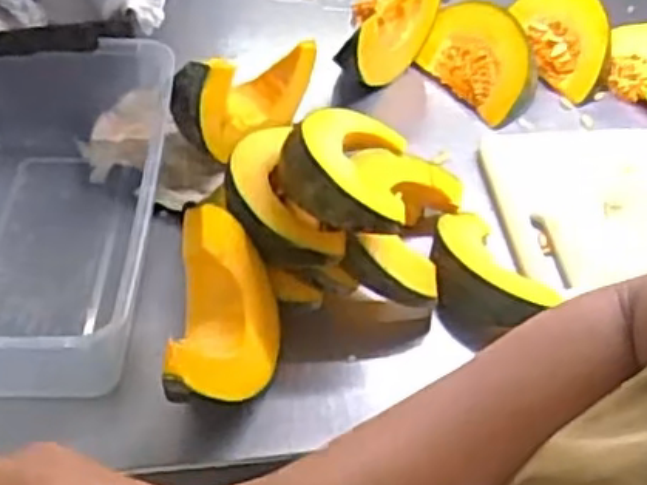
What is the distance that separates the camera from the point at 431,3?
79.1cm

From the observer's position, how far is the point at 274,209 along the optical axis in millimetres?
601

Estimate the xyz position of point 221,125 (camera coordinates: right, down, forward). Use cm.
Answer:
(-7.1, -8.3, 66.7)

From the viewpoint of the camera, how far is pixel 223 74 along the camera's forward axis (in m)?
0.649

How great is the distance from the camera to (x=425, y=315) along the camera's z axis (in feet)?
2.026

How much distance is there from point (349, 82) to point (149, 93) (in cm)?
17.1

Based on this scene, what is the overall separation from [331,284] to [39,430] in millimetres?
196

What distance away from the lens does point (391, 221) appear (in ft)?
1.879

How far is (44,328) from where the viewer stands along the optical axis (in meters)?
0.594

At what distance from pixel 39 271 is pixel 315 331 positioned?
186 mm

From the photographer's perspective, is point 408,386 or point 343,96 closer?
point 408,386

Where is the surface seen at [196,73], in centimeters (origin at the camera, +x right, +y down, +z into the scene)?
(-8.5, -11.5, 64.0)

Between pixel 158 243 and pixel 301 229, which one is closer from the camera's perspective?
pixel 301 229

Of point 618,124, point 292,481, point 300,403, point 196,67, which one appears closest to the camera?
point 292,481

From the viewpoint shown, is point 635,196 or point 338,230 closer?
point 338,230

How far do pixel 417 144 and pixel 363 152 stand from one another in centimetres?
11.8

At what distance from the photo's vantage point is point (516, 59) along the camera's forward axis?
79.3 centimetres

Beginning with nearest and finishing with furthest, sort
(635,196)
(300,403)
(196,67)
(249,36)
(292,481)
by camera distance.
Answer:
(292,481), (300,403), (196,67), (635,196), (249,36)

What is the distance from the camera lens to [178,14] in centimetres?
90.4

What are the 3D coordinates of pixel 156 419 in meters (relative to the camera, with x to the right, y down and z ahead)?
(-0.098, 0.105, 0.566)

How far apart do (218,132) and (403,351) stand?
206 millimetres

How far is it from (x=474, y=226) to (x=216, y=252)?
208mm

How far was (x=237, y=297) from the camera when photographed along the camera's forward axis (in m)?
0.567
